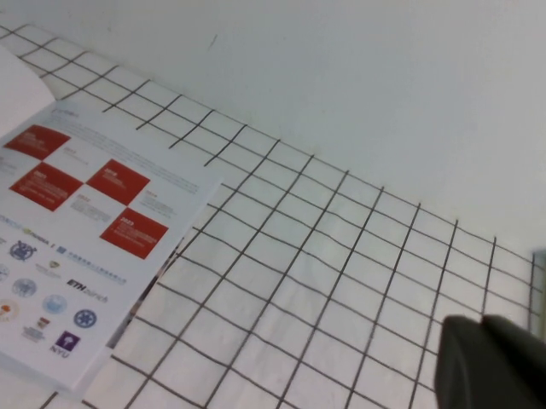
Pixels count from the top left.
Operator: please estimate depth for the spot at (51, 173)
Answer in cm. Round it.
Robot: 49 centimeters
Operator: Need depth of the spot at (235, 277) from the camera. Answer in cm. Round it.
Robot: 48 centimeters
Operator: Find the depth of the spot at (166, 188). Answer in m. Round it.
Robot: 0.53 meters
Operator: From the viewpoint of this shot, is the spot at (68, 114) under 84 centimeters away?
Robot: Yes
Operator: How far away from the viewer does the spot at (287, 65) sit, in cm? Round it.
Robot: 58 centimeters
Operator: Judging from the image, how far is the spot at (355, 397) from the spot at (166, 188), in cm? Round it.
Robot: 27 centimeters
